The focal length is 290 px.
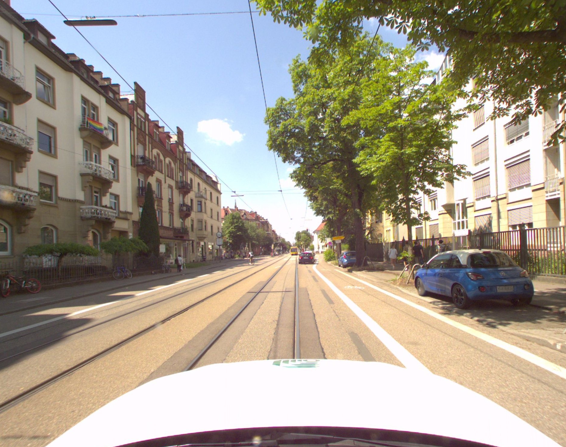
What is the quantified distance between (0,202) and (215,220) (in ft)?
153

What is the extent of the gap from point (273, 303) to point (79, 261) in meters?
17.4

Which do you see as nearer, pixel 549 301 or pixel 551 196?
pixel 549 301

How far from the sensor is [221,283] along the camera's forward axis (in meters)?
14.7

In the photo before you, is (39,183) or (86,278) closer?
(86,278)

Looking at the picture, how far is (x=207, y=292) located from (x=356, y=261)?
1290 centimetres

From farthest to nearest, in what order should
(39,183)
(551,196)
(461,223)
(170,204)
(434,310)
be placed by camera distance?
(170,204) → (461,223) → (39,183) → (551,196) → (434,310)

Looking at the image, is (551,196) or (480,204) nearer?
(551,196)

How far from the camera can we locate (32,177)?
20111 millimetres

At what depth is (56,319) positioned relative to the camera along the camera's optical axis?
742 cm

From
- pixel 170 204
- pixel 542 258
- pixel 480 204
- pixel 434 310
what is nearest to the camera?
pixel 434 310

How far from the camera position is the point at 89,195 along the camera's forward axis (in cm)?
2499

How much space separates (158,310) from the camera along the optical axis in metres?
8.07

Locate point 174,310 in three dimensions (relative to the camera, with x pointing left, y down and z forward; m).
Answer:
(2.93, 2.33, 7.81)

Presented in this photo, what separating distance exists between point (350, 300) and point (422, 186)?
8.21m

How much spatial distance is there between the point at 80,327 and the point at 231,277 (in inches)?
470

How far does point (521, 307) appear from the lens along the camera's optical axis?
22.5 feet

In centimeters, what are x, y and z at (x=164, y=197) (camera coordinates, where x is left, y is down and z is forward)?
(1549, -319, 3928)

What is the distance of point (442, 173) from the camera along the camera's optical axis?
1114 centimetres

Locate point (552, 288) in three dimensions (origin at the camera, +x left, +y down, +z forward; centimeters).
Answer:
(-838, 200, 867)

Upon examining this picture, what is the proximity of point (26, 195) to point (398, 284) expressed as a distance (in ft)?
69.8

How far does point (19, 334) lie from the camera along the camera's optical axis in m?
6.02

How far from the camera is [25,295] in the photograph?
457 inches
